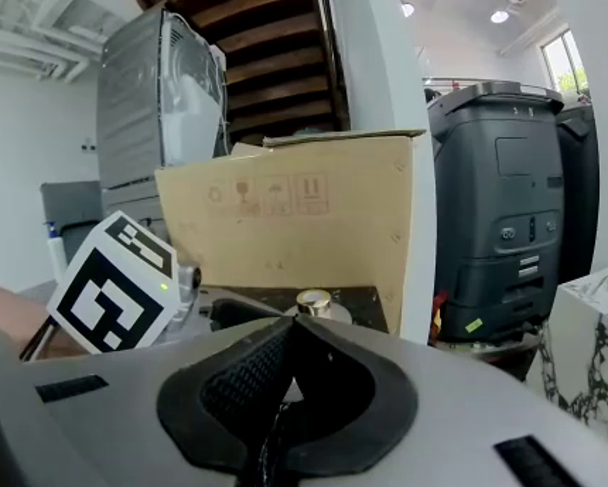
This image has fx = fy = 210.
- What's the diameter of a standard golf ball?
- A standard golf ball is about 43 mm in diameter.
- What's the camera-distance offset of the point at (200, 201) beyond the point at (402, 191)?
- 6.1 cm
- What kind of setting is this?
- A cluttered indoor room
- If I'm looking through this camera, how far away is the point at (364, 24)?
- 50.6 cm
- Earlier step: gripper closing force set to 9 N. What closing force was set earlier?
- 9 N
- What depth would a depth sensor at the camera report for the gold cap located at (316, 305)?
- 18.6 cm
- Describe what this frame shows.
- A wrist or hand-held gripper view with black fingers in front, a cardboard box behind them, a black-and-white fiducial marker cube on the left and large dark grey plastic bins on the right.
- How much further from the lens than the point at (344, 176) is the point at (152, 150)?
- 33.6 cm
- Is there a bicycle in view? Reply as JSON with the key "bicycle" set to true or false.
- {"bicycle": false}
